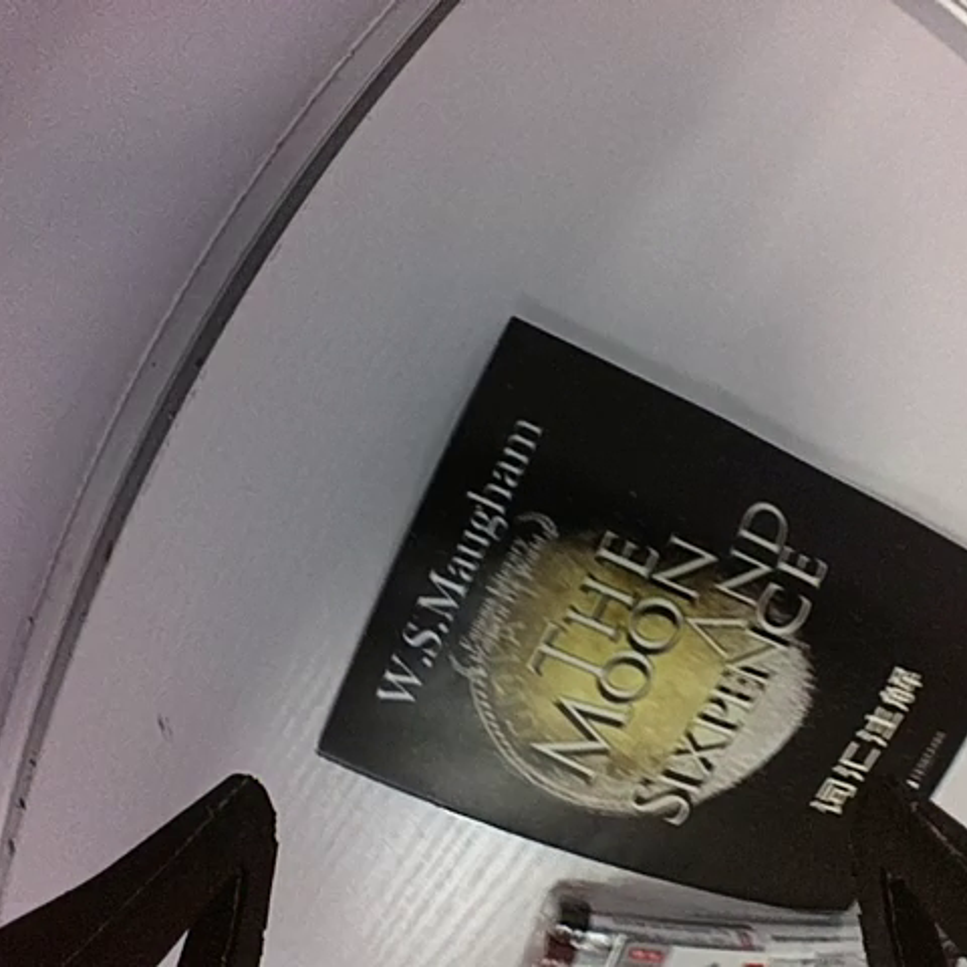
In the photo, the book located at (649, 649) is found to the right of the gripper.
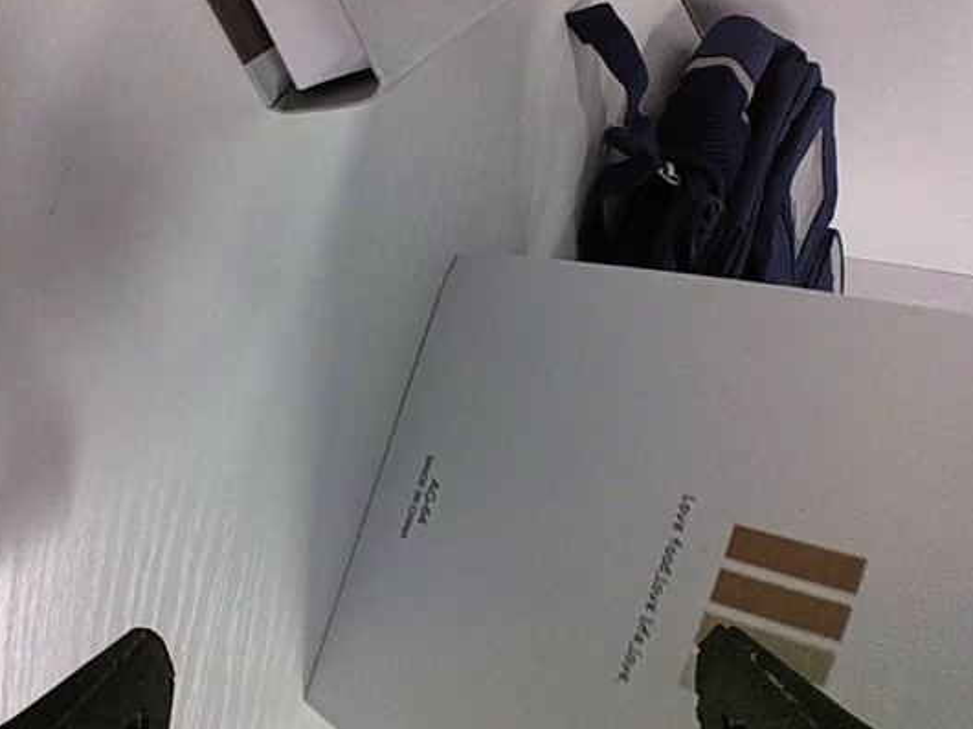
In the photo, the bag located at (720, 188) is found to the right of the gripper.
